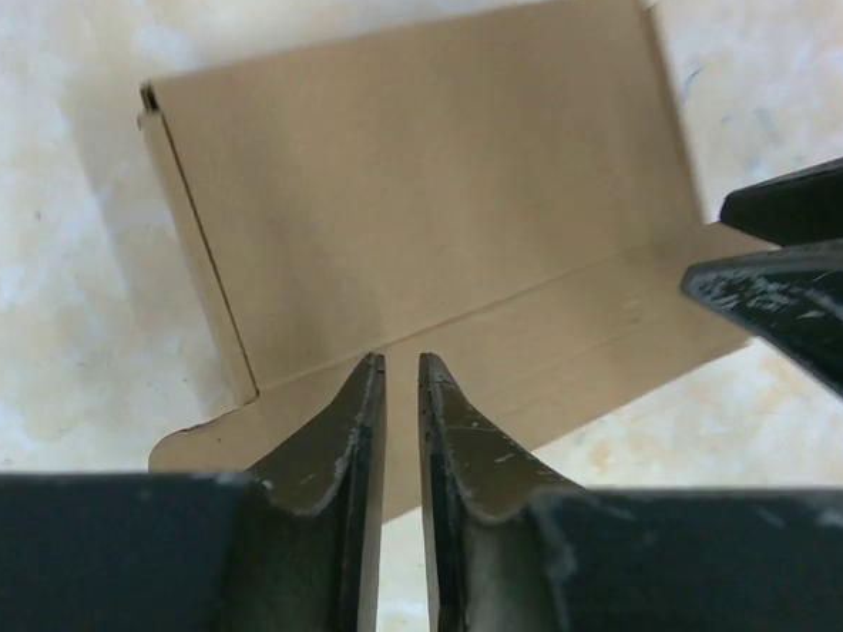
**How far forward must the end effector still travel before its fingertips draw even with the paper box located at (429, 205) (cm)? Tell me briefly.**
About 6.2 cm along the axis.

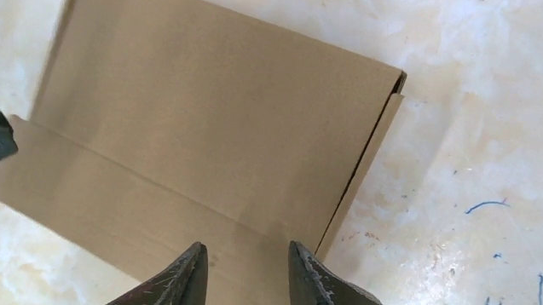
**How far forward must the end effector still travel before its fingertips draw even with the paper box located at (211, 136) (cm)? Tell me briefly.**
About 5.6 cm along the axis.

